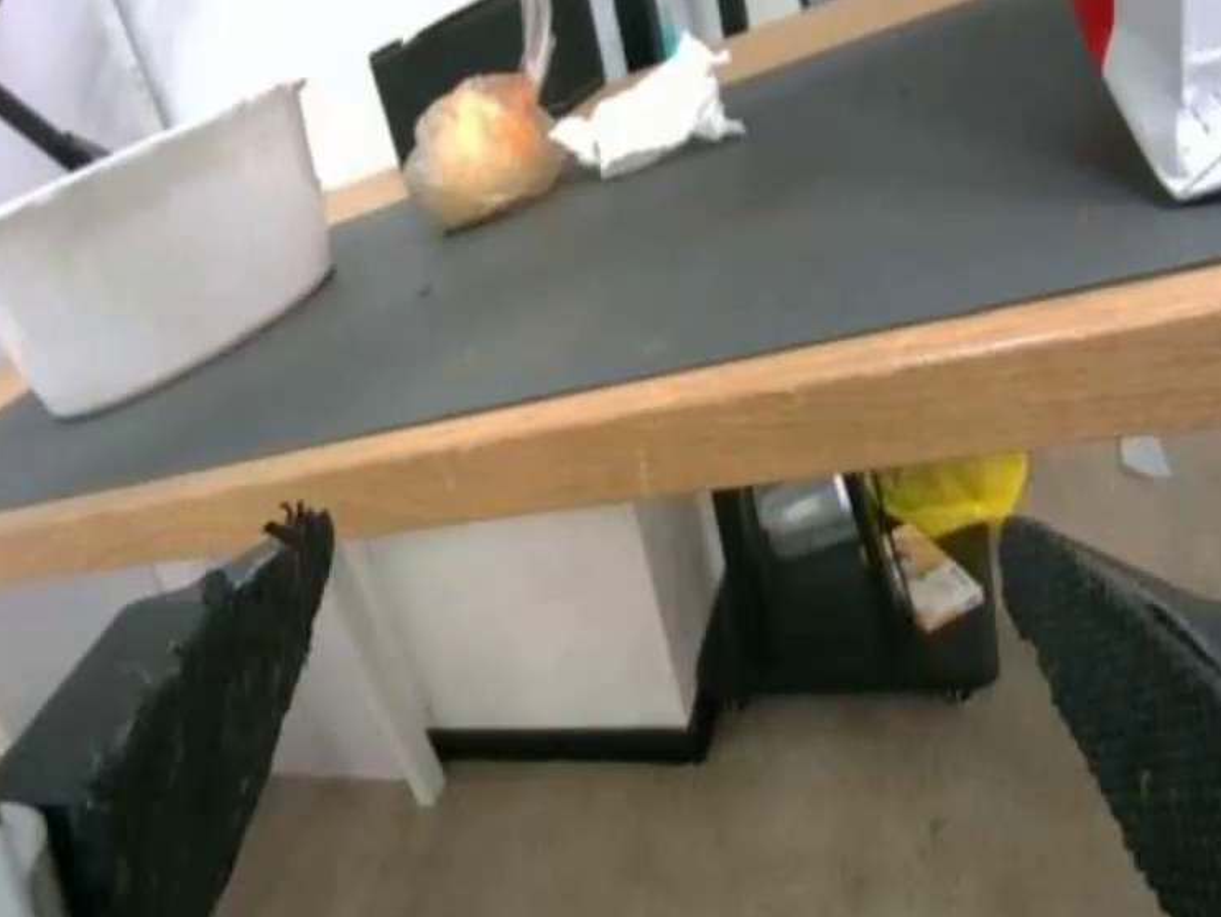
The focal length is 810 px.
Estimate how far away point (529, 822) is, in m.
1.31
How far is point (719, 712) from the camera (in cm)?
133.6
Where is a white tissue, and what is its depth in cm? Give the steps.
Location: (675, 107)
Opposite edges: (552, 137), (717, 83)
Span in pixels = √((717 - 552)² + (137 - 83)²) = 174 px
True span ≈ 10.2 cm
Distance = focal length · true span / span in pixels = 810 · 10.2 / 174 = 47.5 cm
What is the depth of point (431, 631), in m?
1.41
